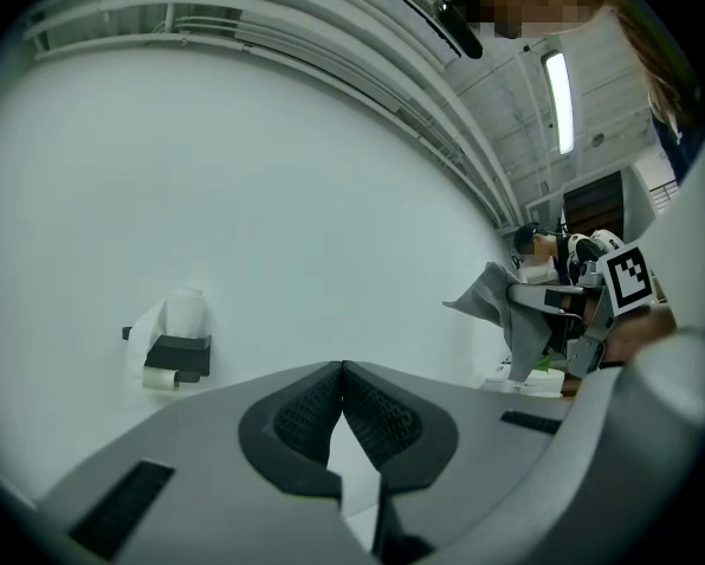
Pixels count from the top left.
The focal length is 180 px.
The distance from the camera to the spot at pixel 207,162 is 40.4 cm.
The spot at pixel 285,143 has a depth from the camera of 57.9 cm.
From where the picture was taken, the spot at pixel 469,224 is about 142.0 cm away.
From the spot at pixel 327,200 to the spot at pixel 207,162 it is 44.2 cm.
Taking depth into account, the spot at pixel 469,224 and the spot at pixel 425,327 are 119.7 cm apart.
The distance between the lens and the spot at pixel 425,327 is 78.7 cm.
